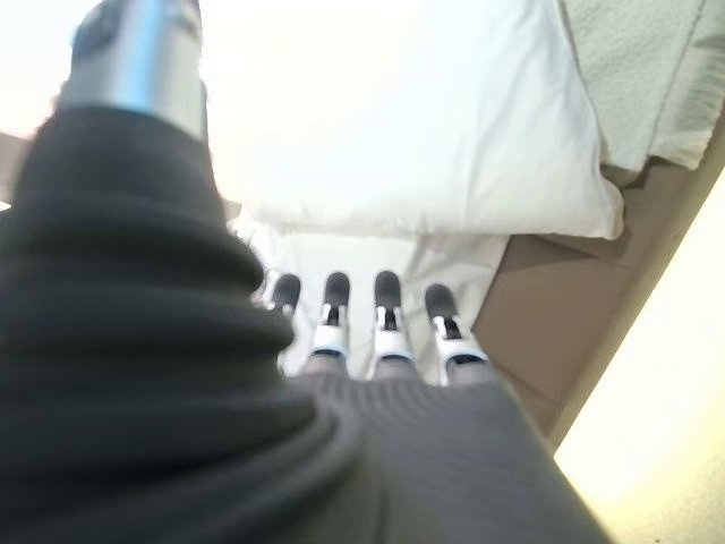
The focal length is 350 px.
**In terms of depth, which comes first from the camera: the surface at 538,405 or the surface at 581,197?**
surface at 581,197

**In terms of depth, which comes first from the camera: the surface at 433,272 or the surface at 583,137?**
surface at 583,137

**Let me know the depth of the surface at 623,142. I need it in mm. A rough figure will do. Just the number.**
408

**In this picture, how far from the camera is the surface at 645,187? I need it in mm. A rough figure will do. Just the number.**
424

